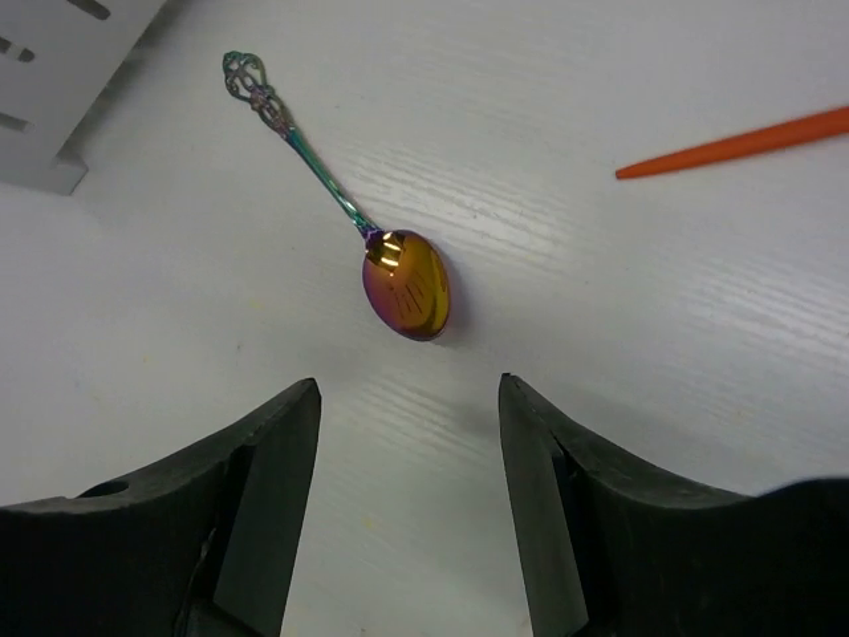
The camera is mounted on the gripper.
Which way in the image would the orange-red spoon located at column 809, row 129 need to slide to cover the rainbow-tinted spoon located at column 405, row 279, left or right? Left
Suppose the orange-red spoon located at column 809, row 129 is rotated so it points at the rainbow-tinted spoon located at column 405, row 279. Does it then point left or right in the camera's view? Left
